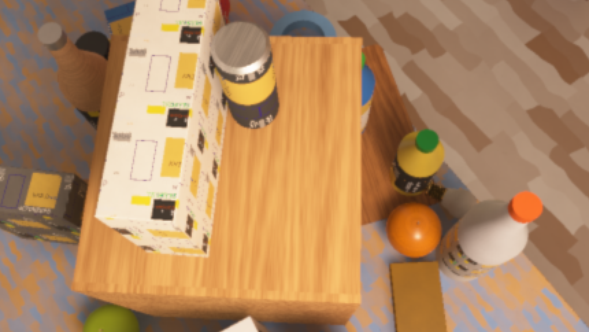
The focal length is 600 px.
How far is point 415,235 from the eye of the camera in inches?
33.54

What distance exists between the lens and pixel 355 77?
25.62 inches

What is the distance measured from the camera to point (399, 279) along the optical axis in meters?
0.88

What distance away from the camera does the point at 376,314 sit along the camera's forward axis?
0.89 meters

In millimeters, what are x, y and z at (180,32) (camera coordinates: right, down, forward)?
(-97, -112, 500)

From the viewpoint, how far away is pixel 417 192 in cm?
92.9

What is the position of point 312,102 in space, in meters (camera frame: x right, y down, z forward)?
(0.020, -0.068, 0.643)

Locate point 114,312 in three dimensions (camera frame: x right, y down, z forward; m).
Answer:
(-0.255, 0.206, 0.839)

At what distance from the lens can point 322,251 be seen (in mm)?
592

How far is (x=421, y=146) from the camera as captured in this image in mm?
795

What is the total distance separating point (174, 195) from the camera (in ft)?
1.49

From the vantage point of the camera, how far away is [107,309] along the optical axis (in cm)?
84.2
